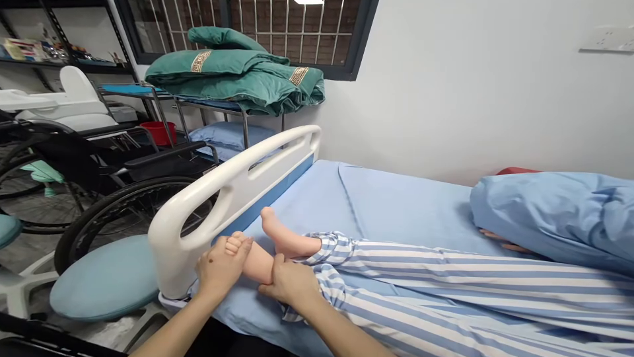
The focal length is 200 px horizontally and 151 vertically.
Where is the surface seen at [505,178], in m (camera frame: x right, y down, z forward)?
(0.569, 0.001, 0.685)

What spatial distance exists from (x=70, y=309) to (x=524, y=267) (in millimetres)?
971

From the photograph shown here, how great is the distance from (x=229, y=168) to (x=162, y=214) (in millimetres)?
159

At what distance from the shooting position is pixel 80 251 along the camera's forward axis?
54.2 cm

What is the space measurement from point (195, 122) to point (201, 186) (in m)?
1.795

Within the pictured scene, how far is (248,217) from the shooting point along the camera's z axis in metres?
0.528

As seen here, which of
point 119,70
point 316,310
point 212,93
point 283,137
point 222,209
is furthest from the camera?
point 119,70

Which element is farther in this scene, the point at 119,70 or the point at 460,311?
the point at 119,70

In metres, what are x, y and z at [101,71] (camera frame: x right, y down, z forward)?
(-1.642, -1.076, 1.424)

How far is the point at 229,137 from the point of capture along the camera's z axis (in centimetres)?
132.1

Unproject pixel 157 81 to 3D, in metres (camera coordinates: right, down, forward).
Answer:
(-0.904, -0.722, 1.086)

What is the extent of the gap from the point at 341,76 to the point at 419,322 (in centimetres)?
139.6

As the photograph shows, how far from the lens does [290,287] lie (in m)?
0.342

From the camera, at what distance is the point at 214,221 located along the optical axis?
1.353ft

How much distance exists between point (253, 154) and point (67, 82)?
4.550 ft

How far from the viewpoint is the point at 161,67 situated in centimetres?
98.9

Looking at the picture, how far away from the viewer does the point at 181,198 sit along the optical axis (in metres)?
0.321

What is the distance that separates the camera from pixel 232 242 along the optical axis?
0.349 m

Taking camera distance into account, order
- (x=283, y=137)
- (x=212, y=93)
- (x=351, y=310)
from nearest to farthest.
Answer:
(x=351, y=310) → (x=283, y=137) → (x=212, y=93)

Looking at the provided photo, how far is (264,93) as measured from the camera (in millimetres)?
875

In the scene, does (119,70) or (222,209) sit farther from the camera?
(119,70)

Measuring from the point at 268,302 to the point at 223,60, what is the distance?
3.901ft
